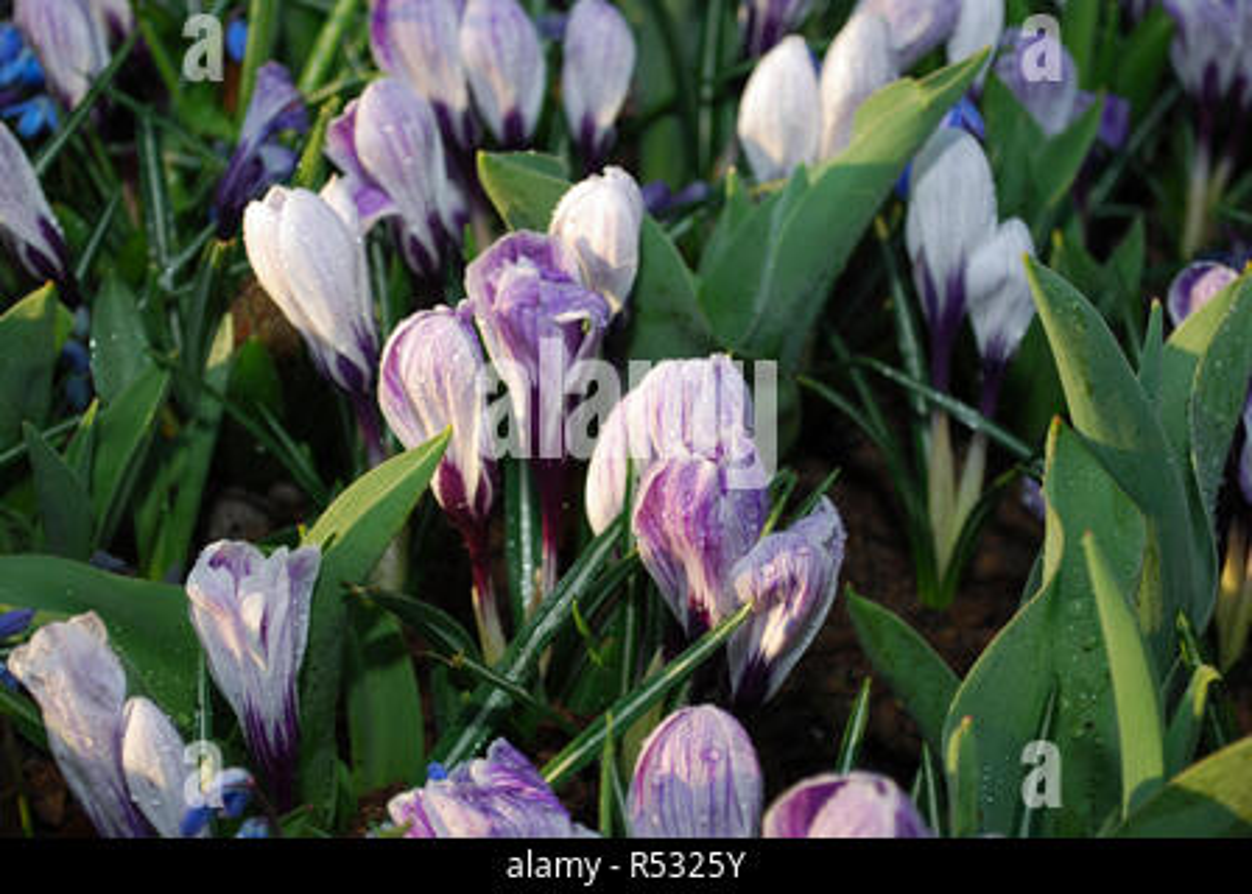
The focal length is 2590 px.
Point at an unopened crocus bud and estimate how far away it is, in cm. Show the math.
Location: (258, 643)
Opposite edges: (241, 543), (280, 805)
Size in pixels = √((280 − 241)² + (805 − 543)²) = 265 px
Physical size ≈ 5.4 cm
Distance = focal length × physical size / size in pixels = 2590 × 5.4 / 265 = 52.8 cm
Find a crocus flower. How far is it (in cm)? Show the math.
Location: (434, 406)
Opposite edges: (420, 314), (501, 652)
Size in pixels = √((501 − 420)² + (652 − 314)²) = 348 px
Physical size ≈ 7.5 cm
Distance = focal length × physical size / size in pixels = 2590 × 7.5 / 348 = 55.8 cm
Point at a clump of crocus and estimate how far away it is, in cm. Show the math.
Location: (962, 291)
Opposite edges: (945, 599), (968, 135)
Size in pixels = √((968 − 945)² + (599 − 135)²) = 465 px
Physical size ≈ 11.7 cm
Distance = focal length × physical size / size in pixels = 2590 × 11.7 / 465 = 65.2 cm
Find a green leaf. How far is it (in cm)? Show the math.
Location: (328, 616)
Opposite edges: (306, 800), (392, 459)
Size in pixels = √((392 − 306)² + (800 − 459)²) = 352 px
Physical size ≈ 7.5 cm
Distance = focal length × physical size / size in pixels = 2590 × 7.5 / 352 = 55.2 cm
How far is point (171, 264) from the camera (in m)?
0.706
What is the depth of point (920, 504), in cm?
68.9
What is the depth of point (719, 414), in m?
0.540
